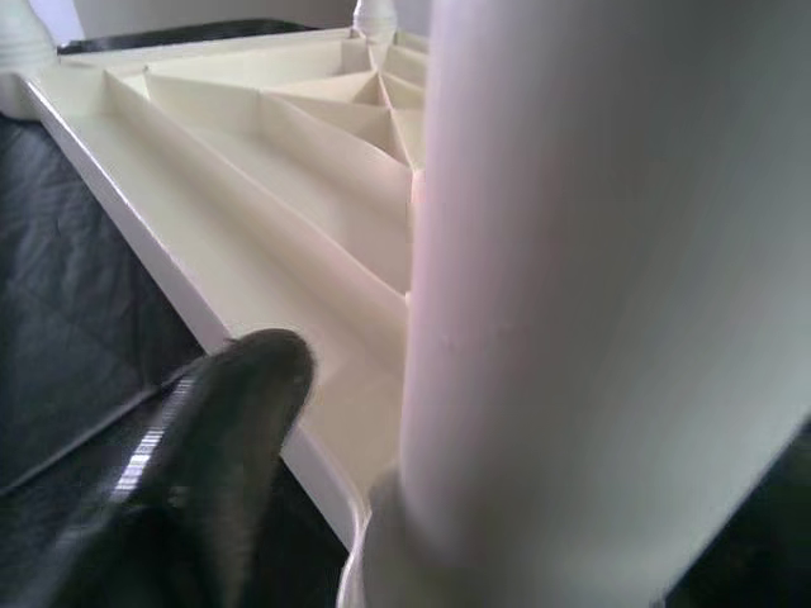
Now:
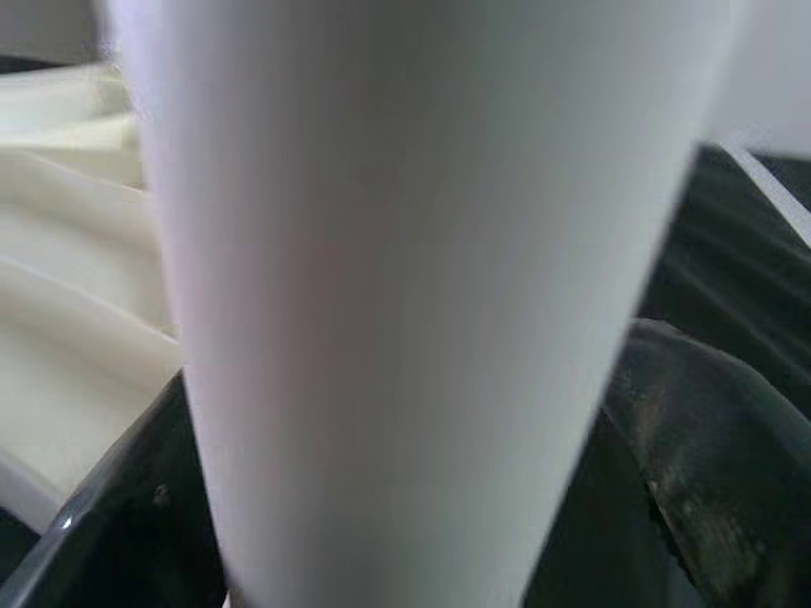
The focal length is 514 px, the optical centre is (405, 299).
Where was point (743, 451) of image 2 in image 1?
out of view
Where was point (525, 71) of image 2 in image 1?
out of view
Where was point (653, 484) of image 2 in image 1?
on the gripper
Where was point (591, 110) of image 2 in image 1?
out of view
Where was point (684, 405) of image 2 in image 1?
out of view
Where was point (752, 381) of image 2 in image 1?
on the gripper
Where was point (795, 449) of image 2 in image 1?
out of view
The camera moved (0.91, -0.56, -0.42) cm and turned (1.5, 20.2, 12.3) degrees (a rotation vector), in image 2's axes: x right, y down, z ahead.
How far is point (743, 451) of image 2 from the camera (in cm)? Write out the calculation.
Same point in image 1: out of view, so can't triangulate
Depth by eye ≈ 6.1 cm
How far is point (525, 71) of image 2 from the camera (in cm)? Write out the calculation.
Same point in image 1: out of view, so can't triangulate
Depth by eye ≈ 4.1 cm
